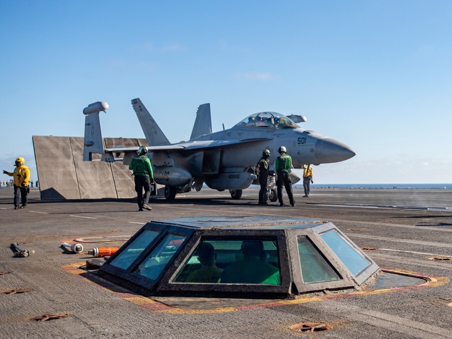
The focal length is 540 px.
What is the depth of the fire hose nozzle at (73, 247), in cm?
768.0
